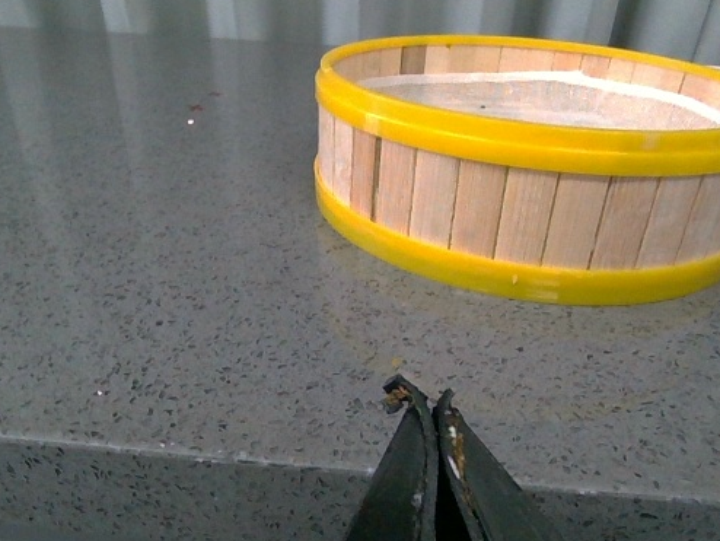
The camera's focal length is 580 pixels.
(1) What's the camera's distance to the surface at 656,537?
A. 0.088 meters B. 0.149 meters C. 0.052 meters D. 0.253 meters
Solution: B
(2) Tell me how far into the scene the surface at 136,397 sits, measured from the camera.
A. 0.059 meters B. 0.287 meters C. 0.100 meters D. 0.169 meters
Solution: D
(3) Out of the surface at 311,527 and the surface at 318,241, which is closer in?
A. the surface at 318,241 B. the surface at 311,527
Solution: B
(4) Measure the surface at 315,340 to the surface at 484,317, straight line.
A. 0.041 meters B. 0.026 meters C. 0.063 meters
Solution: C
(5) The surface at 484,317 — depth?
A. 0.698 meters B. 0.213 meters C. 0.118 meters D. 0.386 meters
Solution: B
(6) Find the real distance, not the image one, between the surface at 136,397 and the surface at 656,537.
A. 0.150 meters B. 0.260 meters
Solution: A
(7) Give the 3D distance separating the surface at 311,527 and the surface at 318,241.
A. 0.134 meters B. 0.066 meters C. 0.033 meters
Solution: A
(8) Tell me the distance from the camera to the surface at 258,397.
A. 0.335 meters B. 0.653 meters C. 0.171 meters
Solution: C
